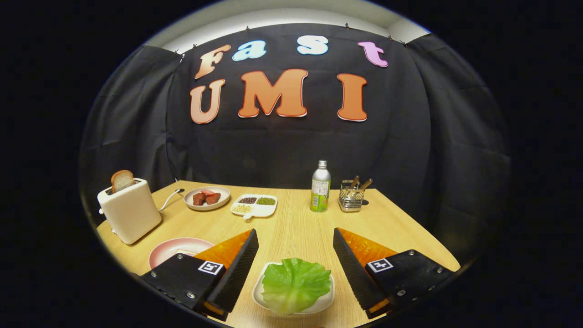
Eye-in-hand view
dist pixel (190, 148) to pixel (406, 185)? Report lengths in cm. A rough figure will do.
144 centimeters
How far does pixel (396, 150) lie from the point of view of this shot? Report lengths in cm. A rough figure will do.
71 centimeters
Pixel (406, 185) closer than 32 centimeters to the lens?
nope
In this picture, how far from the camera is pixel (190, 148)? Report lengths in cm. A rough figure will do.
84 centimeters
Report the depth value at pixel (221, 191). Report lengths in cm. A rough figure will do.
61 centimeters
Work out how far pixel (390, 186) is from the camera's viewpoint. Report lengths in cm. A rough figure will do.
76 centimeters
How far is pixel (221, 191) to pixel (247, 65)? Report lengths in cm. A rough figure will do.
83 centimeters
From pixel (242, 117), how far is pixel (390, 186)? Report lengths in cm. A rough figure will do.
97 centimeters
